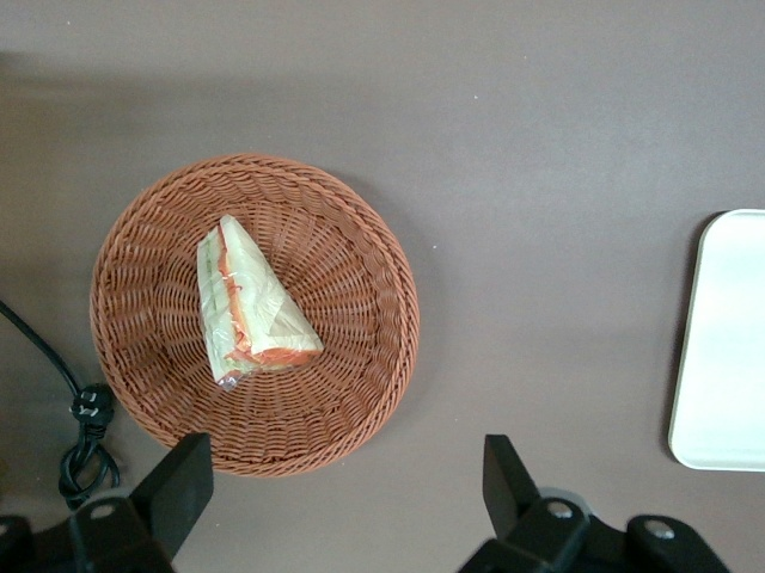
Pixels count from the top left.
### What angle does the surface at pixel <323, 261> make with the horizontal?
8°

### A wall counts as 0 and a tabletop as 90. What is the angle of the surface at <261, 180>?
30°

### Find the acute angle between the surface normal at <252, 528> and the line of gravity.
0°

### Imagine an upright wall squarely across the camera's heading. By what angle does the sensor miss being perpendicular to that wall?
10°

